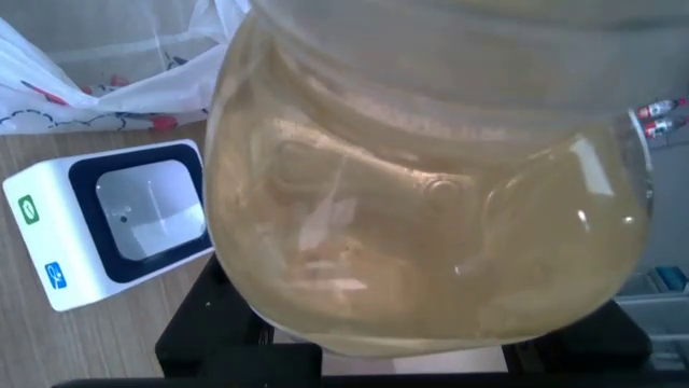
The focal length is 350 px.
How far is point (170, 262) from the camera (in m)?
0.256
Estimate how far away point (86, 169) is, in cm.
22.7
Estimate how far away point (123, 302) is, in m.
0.277
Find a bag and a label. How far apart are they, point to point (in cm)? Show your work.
Bag: at (111, 63), depth ≈ 31.3 cm
Label: at (29, 213), depth ≈ 22.4 cm
Offset in the image plane ≈ 13.1 cm
Depth offset = 31.3 - 22.4 = 8.9 cm
Total distance = sqrt(offset in the image plane^2 + depth offset^2) = sqrt(13.1^2 + 8.9^2) = 15.8 cm
